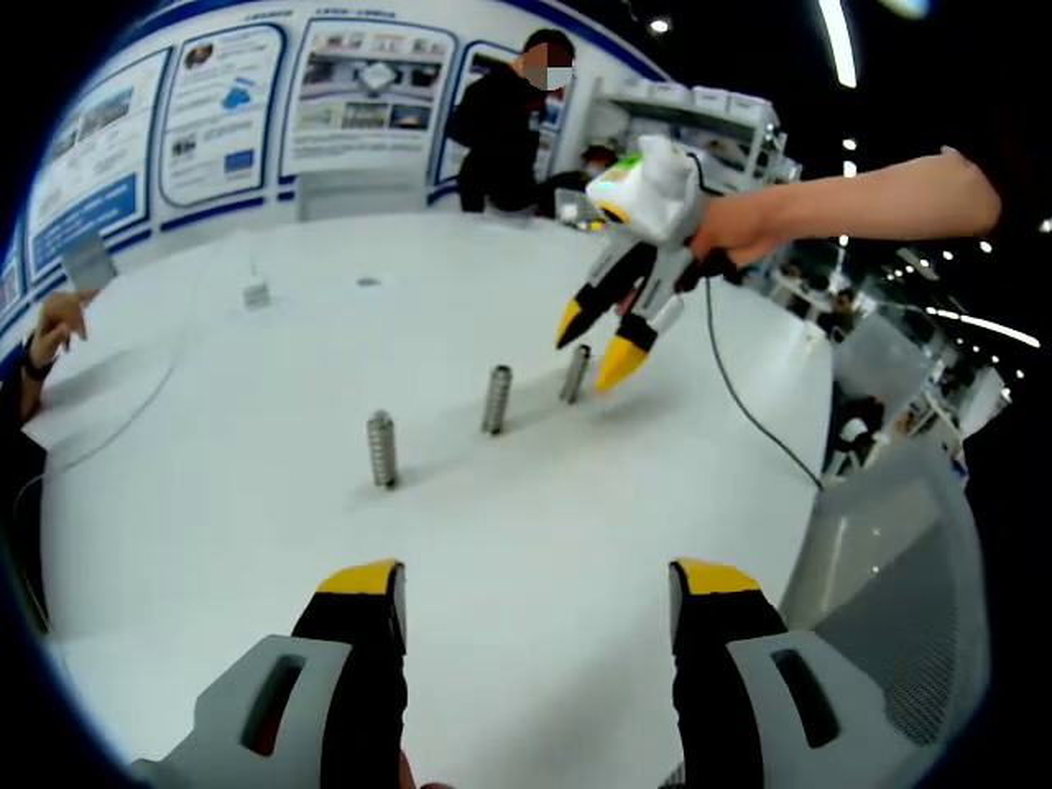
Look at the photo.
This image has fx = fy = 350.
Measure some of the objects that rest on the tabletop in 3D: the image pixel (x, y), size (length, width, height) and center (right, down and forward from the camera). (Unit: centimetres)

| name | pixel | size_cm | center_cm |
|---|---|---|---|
| metal spring | [380, 429] | [1.4, 0.9, 5.8] | [-8.4, 3.7, 19.2] |

